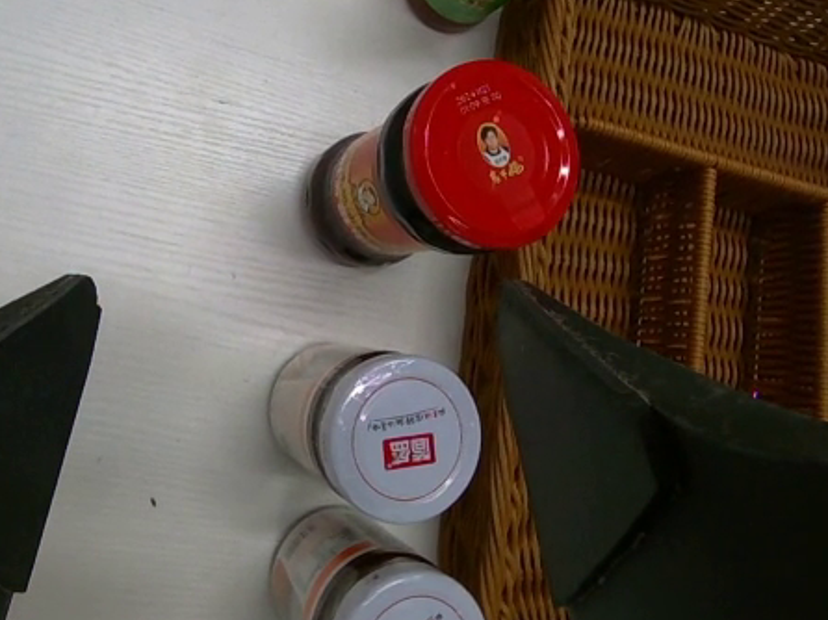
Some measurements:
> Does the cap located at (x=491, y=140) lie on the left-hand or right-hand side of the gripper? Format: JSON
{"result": "right"}
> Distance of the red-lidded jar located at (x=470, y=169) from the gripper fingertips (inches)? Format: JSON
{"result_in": 4.5}
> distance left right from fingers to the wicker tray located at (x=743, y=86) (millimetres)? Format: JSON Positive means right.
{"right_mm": 270}
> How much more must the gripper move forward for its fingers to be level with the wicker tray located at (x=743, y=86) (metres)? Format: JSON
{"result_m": 0.269}
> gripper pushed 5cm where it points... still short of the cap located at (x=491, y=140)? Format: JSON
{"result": true}
